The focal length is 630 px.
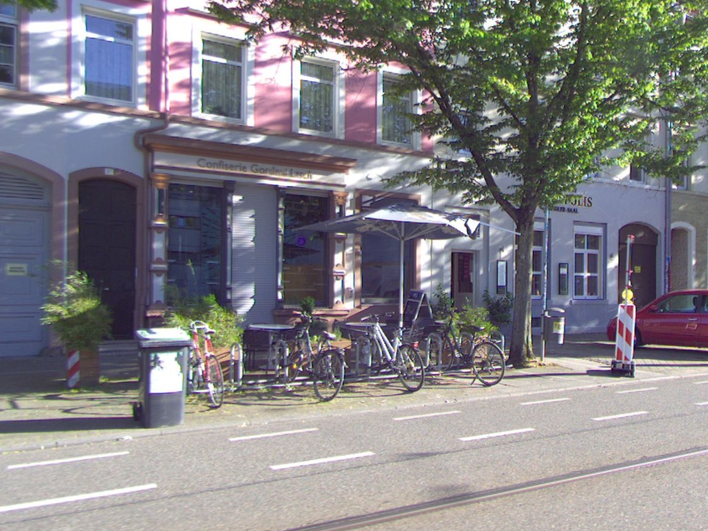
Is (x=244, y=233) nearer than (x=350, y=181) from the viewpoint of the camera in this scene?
Yes

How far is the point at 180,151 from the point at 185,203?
16.2 ft

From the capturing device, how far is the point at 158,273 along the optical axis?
13.6 meters

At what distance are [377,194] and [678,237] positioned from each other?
504 inches

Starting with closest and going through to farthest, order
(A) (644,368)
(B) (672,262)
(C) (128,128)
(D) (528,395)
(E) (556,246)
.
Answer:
(D) (528,395)
(A) (644,368)
(C) (128,128)
(E) (556,246)
(B) (672,262)

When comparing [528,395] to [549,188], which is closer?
[528,395]

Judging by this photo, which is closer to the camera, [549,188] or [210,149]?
[549,188]

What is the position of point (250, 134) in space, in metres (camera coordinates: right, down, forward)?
(-2.29, -2.83, 14.70)

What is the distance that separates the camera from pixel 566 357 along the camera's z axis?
42.2ft

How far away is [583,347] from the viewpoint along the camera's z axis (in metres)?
14.6

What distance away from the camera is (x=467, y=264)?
18526 mm

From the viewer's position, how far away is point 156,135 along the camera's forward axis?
1338 centimetres

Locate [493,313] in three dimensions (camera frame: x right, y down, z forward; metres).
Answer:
(3.90, 1.28, 17.23)

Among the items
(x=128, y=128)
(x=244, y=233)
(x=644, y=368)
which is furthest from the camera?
(x=244, y=233)

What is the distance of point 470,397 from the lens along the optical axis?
9.00 meters

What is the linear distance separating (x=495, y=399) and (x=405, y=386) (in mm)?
1441

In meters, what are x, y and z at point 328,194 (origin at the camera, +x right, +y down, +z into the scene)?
(-0.56, -1.64, 15.40)

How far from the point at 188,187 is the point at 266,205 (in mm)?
1720

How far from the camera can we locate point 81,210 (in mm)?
13325

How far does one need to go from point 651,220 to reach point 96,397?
18.3 m

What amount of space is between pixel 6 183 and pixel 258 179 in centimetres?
477

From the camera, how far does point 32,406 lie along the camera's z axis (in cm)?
860

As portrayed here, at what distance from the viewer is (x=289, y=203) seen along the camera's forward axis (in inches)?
692
